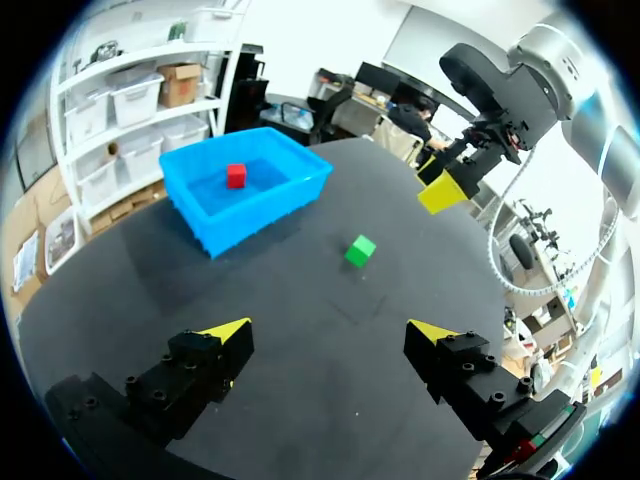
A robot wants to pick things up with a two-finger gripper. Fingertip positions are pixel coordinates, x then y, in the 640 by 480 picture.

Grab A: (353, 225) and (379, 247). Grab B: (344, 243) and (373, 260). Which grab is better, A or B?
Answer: B

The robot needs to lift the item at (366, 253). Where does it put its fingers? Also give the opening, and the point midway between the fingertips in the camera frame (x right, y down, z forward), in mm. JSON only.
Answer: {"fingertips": [[345, 244], [371, 264]], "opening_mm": 50, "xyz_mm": [44, 14, 317]}

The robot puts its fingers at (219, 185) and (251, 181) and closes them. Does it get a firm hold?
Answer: Yes

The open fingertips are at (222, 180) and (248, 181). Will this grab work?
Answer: Yes

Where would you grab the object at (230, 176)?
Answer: [[220, 182], [249, 180]]

